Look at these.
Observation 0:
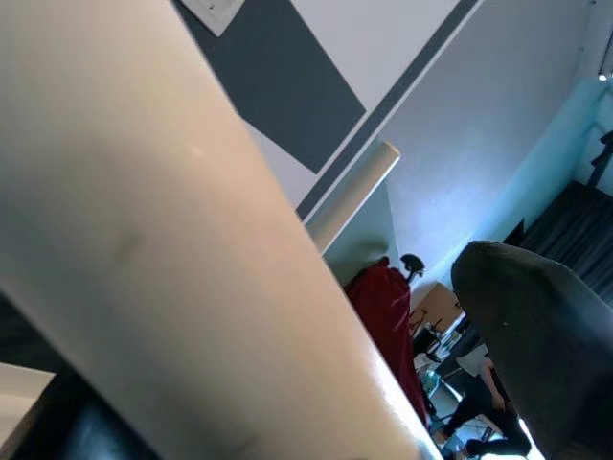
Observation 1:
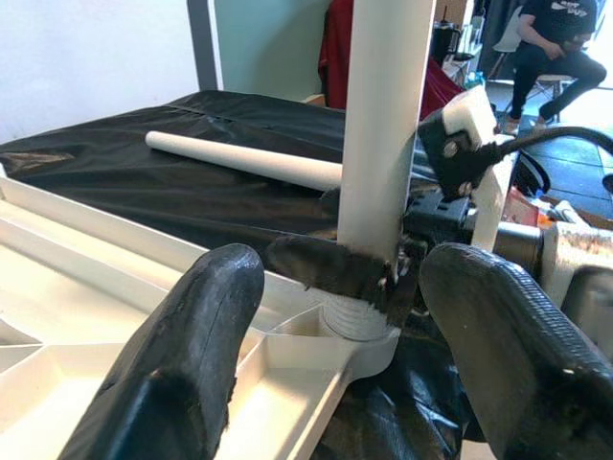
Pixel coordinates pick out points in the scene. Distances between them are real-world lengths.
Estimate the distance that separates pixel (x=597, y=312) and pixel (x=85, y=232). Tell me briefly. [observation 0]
Around 0.079 metres, point to point.
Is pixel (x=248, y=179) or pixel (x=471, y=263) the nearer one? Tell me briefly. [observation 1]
It looks like pixel (x=471, y=263) is nearer.
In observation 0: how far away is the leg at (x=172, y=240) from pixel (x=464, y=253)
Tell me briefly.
About 0.069 metres apart.
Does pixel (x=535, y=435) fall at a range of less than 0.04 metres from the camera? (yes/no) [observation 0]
No.
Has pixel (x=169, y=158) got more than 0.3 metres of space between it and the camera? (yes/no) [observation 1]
Yes.
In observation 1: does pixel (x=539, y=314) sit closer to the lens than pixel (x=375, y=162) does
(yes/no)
Yes.
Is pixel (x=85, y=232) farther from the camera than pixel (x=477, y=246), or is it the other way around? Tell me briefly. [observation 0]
Pixel (x=477, y=246) is further.
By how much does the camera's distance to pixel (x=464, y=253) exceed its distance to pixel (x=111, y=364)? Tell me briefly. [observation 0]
Pixel (x=464, y=253) is 0.037 metres farther back.
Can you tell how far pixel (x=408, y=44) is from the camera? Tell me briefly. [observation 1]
0.157 metres, roughly.
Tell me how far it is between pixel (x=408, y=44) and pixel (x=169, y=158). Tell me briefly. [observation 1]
Somewhere around 0.438 metres.
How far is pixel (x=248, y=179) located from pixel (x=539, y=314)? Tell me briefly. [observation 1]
~0.443 metres
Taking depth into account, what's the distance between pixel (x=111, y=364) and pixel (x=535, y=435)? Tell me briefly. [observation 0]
About 0.075 metres apart.
